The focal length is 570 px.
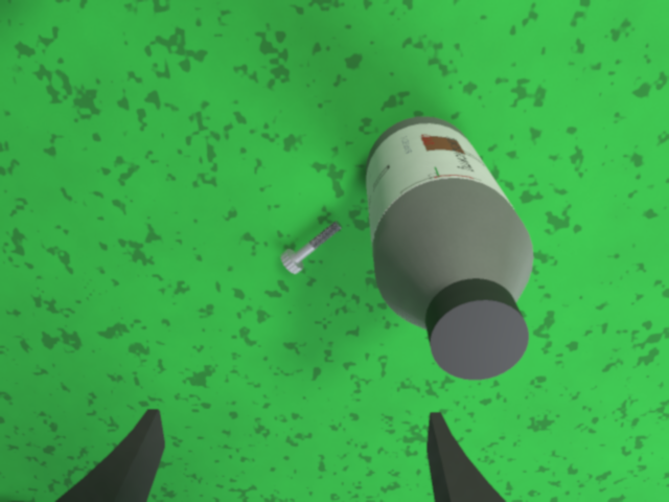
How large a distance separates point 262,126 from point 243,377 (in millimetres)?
171

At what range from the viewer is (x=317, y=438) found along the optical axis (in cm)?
40.9

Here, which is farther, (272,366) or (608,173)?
(272,366)

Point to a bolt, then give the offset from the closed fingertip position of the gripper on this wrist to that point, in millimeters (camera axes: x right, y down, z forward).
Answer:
(307, 249), offset (-6, -42, 196)

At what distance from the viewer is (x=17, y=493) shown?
17.32 inches

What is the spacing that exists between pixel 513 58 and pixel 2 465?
1.460 ft

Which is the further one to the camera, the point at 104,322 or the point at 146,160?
the point at 104,322

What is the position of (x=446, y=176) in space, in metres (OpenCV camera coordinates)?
(0.043, -0.029, 0.221)

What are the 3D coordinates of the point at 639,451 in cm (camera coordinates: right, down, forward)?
(21.7, 14.3, 40.9)

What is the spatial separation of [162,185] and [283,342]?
0.12m

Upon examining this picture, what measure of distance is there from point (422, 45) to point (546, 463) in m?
0.31

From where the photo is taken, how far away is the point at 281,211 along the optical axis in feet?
1.08

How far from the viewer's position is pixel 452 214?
0.656ft

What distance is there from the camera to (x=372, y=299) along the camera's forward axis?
0.35 meters

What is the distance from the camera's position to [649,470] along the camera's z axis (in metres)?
0.42

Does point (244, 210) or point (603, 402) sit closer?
point (244, 210)

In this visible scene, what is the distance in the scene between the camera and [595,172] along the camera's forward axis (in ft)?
1.03

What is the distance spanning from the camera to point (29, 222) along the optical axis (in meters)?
0.34

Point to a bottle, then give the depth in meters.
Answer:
(447, 247), 0.193 meters
